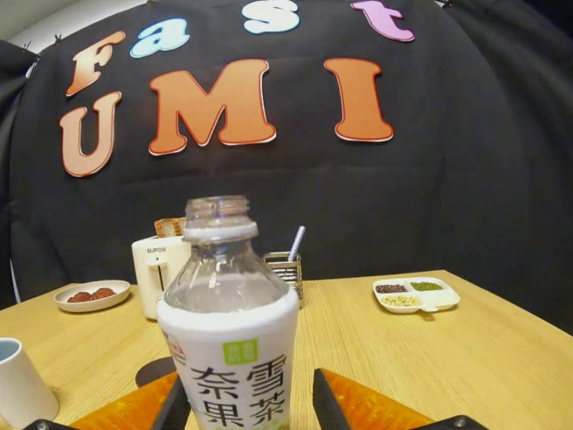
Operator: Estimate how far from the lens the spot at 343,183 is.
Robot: Somewhere near 662 millimetres.
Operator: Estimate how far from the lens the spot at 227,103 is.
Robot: Somewhere near 676 millimetres.
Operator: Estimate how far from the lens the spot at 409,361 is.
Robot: Somewhere near 256 millimetres.
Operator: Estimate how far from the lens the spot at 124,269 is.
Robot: Somewhere near 722 millimetres.
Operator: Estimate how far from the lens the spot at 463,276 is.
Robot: Somewhere near 646 millimetres.
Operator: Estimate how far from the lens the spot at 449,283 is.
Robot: Somewhere near 523 millimetres.
